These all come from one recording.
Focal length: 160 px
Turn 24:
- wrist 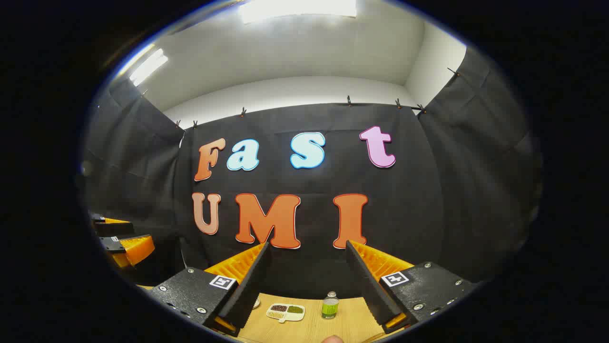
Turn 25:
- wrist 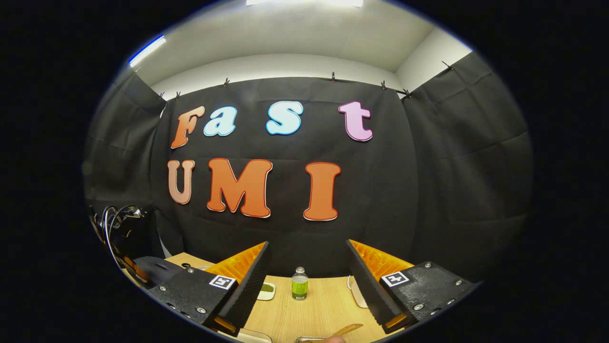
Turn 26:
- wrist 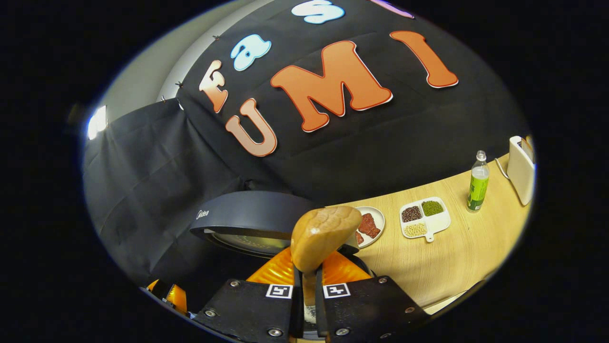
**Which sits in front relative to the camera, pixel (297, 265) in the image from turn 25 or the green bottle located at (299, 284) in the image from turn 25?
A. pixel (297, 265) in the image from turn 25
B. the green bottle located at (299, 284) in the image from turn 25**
B. the green bottle located at (299, 284) in the image from turn 25

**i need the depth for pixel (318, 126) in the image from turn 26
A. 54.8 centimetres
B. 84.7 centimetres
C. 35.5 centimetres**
A. 54.8 centimetres

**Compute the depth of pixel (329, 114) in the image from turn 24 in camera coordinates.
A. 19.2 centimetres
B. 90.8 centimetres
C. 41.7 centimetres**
B. 90.8 centimetres

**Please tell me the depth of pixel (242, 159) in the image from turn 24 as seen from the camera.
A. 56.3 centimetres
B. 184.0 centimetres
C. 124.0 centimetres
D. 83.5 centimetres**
D. 83.5 centimetres

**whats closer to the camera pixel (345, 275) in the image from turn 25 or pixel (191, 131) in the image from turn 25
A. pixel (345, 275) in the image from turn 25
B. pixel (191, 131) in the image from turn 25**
A. pixel (345, 275) in the image from turn 25

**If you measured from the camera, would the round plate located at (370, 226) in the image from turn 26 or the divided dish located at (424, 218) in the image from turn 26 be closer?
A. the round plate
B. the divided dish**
B. the divided dish

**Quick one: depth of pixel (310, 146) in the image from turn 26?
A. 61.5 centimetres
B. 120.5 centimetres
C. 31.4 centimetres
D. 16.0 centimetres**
A. 61.5 centimetres

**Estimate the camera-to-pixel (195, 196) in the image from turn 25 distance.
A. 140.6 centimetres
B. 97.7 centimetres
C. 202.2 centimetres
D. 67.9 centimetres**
D. 67.9 centimetres

